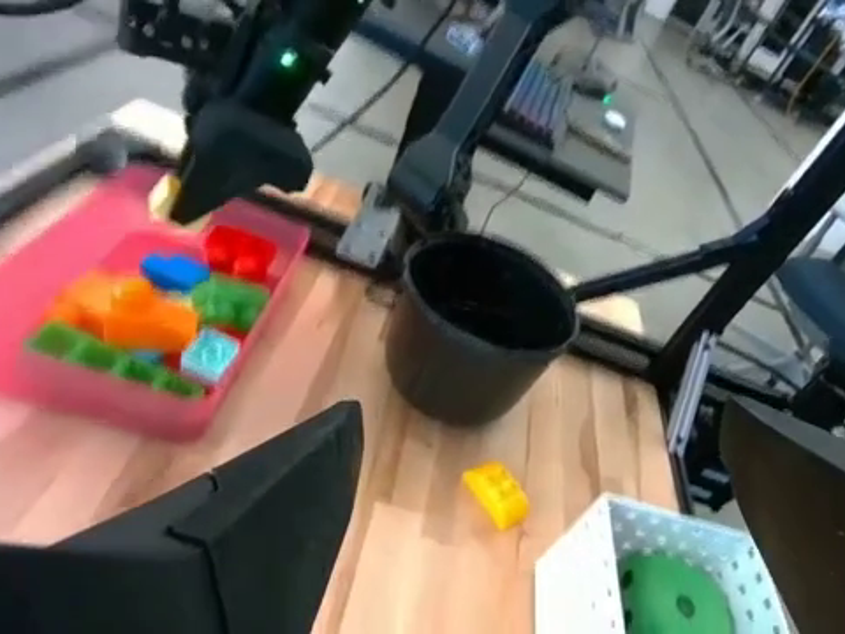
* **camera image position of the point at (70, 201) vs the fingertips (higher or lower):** Higher.
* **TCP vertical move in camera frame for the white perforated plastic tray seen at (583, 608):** Down.
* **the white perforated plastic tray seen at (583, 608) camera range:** 392 millimeters.
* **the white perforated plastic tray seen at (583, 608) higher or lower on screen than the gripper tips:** Lower.
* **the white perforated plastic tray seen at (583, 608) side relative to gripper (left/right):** Right.
